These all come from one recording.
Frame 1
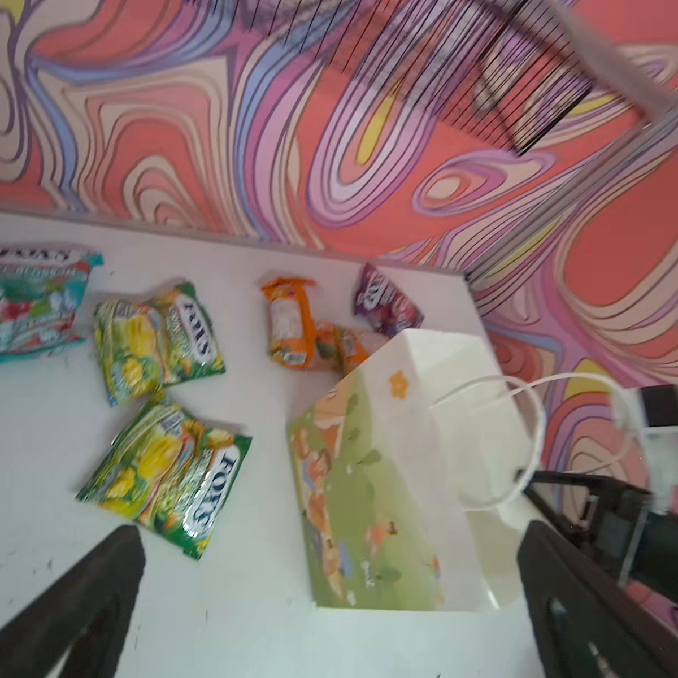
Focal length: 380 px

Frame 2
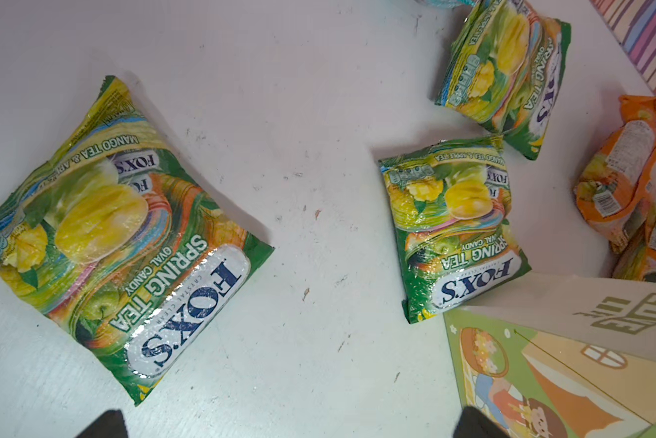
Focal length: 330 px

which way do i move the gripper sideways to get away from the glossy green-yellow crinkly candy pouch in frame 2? Left
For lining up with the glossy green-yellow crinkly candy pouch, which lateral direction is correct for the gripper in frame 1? Left
